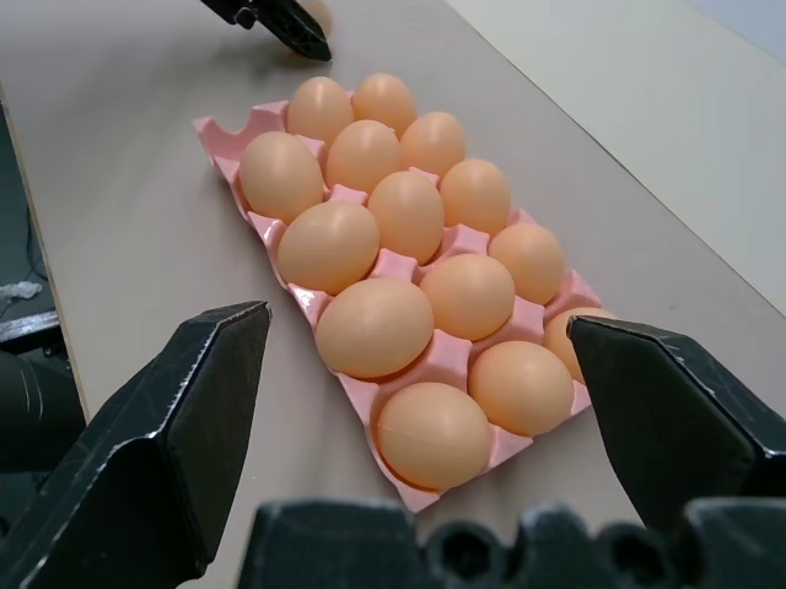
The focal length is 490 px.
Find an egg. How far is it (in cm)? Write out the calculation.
Location: (435, 438)
Opposite edges: (409, 387), (457, 484)
Span in the image = √((457 − 409)² + (484 − 387)²) = 108 px
Physical span ≈ 3.8 cm
Distance from the camera = focal length × physical span ÷ span in the image = 490 × 3.8 ÷ 108 = 17.2 cm
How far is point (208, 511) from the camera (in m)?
0.066
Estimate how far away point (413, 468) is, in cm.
17.0
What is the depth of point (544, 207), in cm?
32.1
